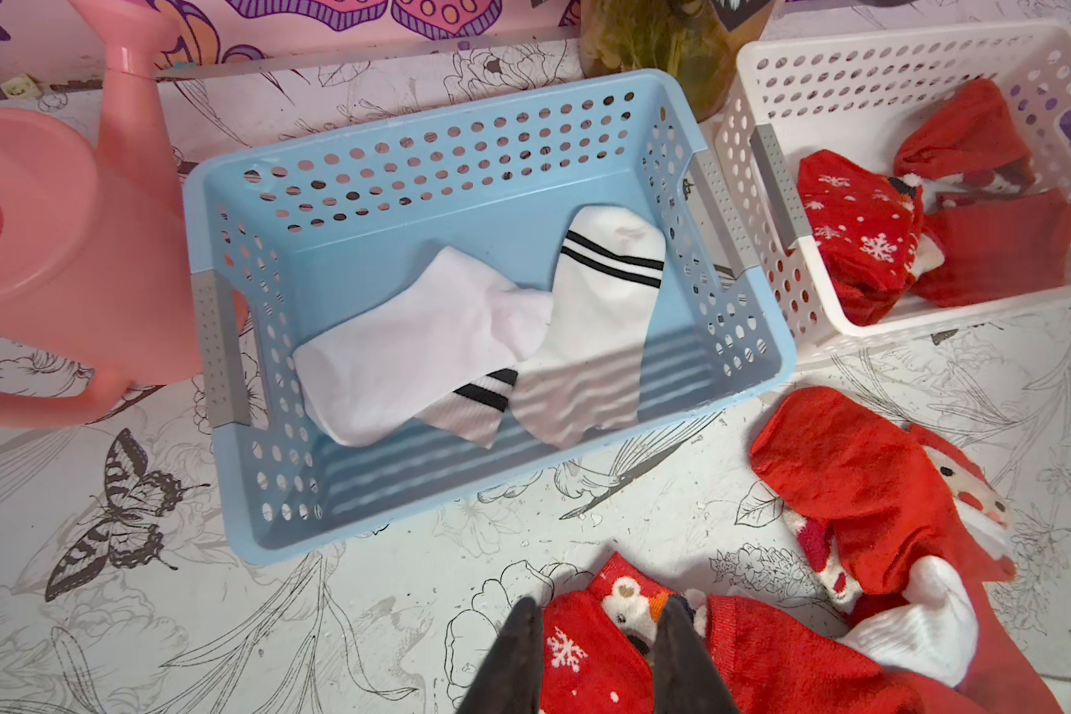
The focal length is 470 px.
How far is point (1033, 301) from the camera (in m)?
0.29
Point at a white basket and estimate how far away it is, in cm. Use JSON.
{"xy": [842, 95], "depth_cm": 38.7}
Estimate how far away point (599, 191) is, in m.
0.37
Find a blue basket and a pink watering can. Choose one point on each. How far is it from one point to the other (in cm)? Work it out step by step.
Blue basket: pixel (321, 219), depth: about 31.9 cm
Pink watering can: pixel (72, 219), depth: about 20.5 cm
Gap across the image: about 5.3 cm
Depth gap = 31.9 - 20.5 = 11.4 cm
Distance = sqrt(gap across the image^2 + depth gap^2) = sqrt(5.3^2 + 11.4^2) = 12.6 cm
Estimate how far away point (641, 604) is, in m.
0.29
